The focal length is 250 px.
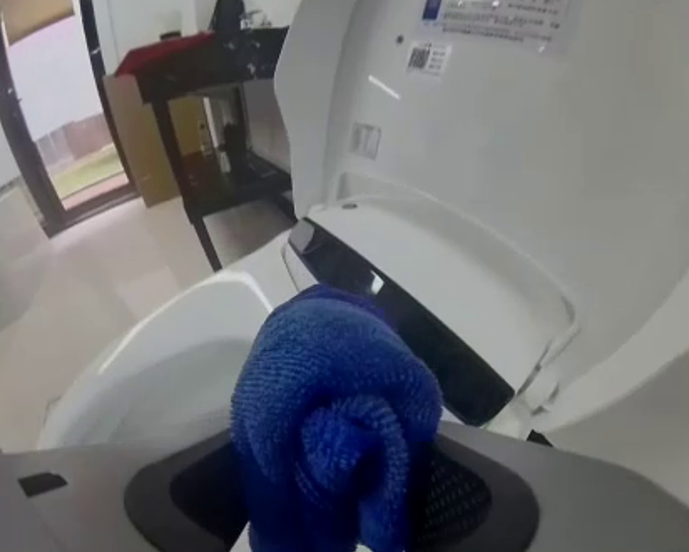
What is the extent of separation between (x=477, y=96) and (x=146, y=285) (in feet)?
5.094

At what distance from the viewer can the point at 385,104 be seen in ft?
0.802

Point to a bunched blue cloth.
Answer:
[331, 432]

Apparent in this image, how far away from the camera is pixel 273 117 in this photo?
1.111 meters

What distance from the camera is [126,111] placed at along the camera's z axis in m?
1.184

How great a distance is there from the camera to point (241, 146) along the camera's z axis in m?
0.878

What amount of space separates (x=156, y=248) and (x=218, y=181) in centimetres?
84.9

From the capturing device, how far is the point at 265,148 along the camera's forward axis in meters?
1.294

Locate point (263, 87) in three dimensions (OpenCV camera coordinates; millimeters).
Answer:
(-406, -969, 1087)

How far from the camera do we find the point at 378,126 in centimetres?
26.1

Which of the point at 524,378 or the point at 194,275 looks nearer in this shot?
the point at 524,378

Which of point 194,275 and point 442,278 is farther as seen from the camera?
point 194,275

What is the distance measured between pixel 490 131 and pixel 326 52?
224mm

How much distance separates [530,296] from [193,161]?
1397 millimetres

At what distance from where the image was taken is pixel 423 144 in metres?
0.228

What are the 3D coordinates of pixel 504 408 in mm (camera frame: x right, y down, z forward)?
(119, 97, 157)

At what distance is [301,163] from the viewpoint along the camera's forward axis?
335 mm

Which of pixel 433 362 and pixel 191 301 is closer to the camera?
pixel 433 362
